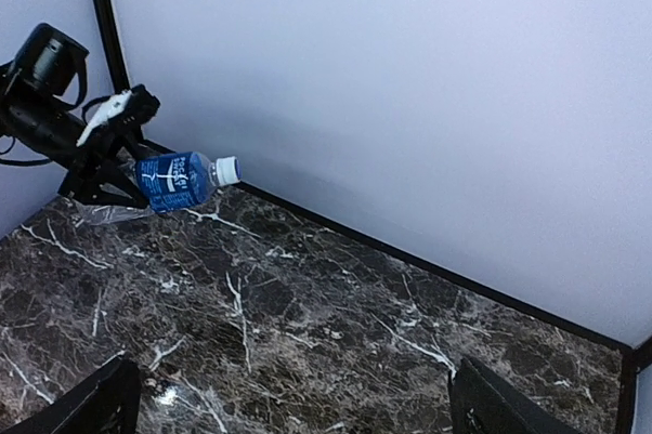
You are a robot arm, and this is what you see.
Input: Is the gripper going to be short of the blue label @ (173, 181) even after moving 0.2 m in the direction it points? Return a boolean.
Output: True
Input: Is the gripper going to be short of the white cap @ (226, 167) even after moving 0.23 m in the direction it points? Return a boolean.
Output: True
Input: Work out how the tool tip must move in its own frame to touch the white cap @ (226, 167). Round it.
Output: Left: 8 cm, then down: 7 cm, then forward: 34 cm.
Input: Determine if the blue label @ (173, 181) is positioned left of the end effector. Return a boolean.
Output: True
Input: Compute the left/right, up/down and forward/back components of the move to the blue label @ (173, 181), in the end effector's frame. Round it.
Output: Left: 13 cm, then down: 6 cm, then forward: 29 cm.
